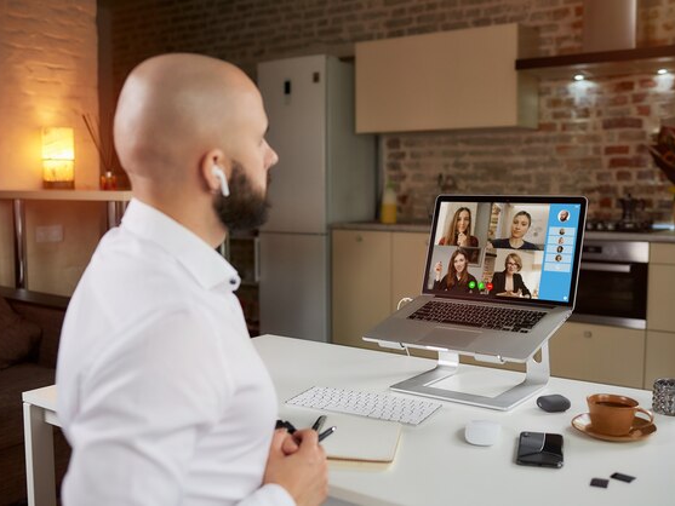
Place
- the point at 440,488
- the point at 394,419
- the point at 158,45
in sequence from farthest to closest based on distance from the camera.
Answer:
the point at 158,45 > the point at 394,419 > the point at 440,488

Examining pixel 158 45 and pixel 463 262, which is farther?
pixel 158 45

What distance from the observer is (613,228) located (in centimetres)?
410

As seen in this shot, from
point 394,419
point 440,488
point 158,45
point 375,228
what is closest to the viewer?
point 440,488

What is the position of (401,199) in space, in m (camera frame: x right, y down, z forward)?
(0.45, -0.38, 5.34)

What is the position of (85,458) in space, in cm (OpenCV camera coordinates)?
(-28, 23, 84)

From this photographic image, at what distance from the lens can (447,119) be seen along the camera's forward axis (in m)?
4.56

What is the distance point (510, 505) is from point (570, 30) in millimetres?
3910

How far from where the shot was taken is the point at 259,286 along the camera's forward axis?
17.7ft

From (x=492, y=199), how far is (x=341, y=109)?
3150mm

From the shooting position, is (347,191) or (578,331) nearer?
(578,331)

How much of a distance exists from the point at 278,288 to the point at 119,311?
4348 mm

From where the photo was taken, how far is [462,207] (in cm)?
207

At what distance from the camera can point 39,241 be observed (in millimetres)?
4406

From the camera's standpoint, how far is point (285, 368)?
205 cm

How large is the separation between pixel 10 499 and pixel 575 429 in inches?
87.0

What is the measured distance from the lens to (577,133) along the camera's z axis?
4.54 meters

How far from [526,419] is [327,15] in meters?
4.48

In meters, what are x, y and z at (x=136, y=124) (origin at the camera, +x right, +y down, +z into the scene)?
(-0.26, -0.17, 0.97)

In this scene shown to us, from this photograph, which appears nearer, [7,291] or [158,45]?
[7,291]

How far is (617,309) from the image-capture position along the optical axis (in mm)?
3922

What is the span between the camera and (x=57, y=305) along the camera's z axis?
345cm

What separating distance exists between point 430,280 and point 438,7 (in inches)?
135
